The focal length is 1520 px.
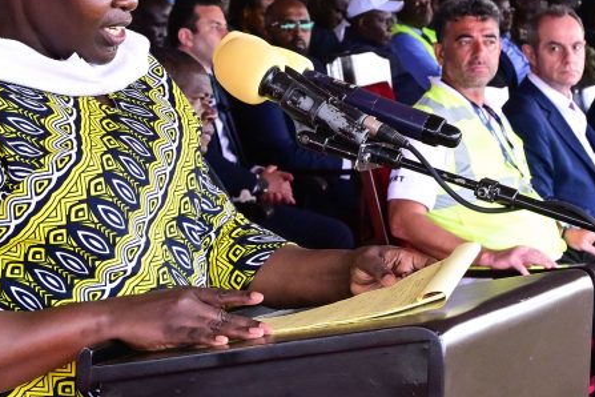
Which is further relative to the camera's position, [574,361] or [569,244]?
[569,244]

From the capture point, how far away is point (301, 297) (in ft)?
5.65

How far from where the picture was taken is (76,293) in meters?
1.57

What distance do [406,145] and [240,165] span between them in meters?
3.53

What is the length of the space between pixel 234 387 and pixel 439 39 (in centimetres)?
273

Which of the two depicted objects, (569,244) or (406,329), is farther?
(569,244)

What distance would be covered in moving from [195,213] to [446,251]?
193 cm

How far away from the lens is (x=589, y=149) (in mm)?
4293

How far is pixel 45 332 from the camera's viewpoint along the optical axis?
4.76 feet

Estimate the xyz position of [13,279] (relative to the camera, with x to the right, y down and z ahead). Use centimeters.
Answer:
(-29, 8, 155)

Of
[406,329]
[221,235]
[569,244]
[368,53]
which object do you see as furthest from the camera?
[368,53]

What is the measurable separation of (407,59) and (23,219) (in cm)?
520

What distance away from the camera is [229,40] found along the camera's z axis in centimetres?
178

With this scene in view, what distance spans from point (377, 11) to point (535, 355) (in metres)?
5.90

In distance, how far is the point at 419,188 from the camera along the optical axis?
3660mm

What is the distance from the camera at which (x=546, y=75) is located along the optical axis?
14.0 ft

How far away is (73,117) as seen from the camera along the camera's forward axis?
1623mm

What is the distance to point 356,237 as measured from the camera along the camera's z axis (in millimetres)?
5131

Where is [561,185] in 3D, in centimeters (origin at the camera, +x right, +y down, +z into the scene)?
(72, -4, 421)

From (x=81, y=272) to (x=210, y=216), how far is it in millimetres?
256

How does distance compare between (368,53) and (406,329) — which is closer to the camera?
(406,329)

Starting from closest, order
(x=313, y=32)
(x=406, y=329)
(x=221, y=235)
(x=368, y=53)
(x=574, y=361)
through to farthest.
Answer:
(x=406, y=329) < (x=574, y=361) < (x=221, y=235) < (x=368, y=53) < (x=313, y=32)

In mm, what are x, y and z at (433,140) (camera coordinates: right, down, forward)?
(150, -64, 1679)
